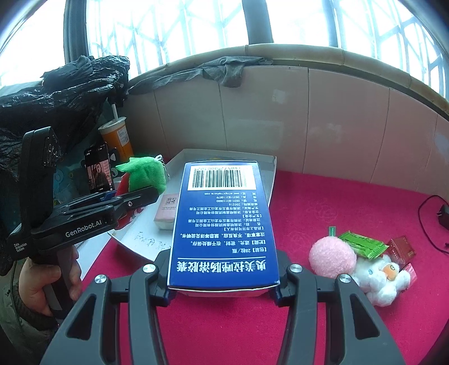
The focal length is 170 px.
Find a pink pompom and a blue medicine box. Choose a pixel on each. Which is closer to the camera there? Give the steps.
Pink pompom: pixel (332, 255), depth ≈ 17.3 cm
Blue medicine box: pixel (222, 222), depth ≈ 8.4 cm
Depths: 8.4 < 17.3
Closer: blue medicine box
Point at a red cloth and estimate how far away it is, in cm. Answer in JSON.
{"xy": [323, 202], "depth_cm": 31.0}
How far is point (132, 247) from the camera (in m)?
0.276
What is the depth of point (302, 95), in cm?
29.0
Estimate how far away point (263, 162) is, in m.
0.403
